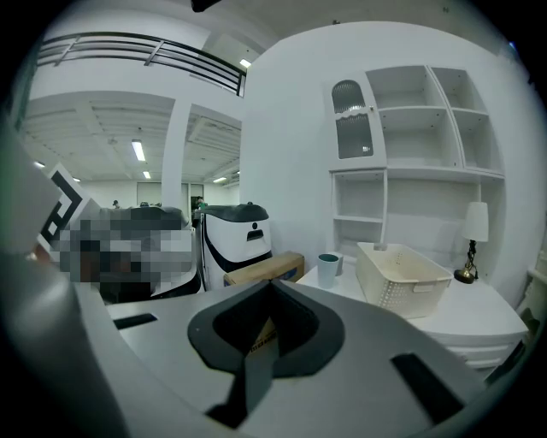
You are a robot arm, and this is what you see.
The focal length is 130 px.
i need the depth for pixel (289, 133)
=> 1.135 meters
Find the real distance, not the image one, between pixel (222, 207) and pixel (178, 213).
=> 0.346 meters
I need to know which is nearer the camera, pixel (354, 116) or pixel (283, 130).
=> pixel (354, 116)
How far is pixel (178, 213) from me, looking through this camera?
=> 0.621 meters
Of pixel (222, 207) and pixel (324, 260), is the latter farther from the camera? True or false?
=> false
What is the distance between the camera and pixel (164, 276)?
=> 0.493 meters
